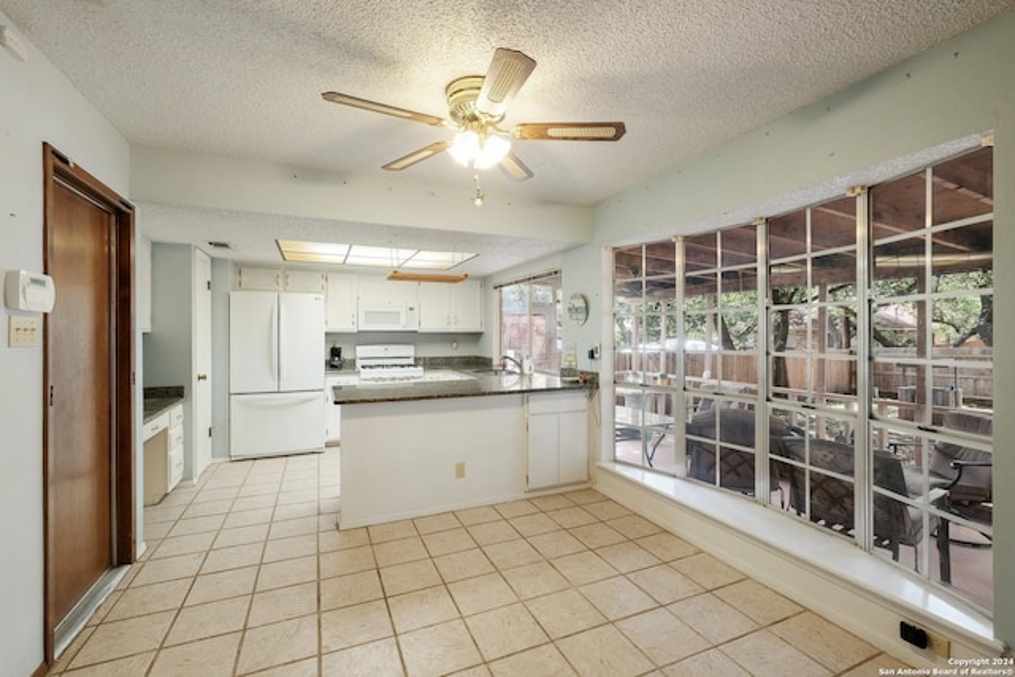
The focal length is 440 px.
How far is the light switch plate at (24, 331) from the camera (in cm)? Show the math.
Opposite edges: (8, 332), (41, 332)
Actual size ≈ 11.8 cm
Apparent size = 41 − 8 = 33 px
Distance from the camera = focal length × actual size / apparent size = 440 × 11.8 / 33 = 157.3 cm
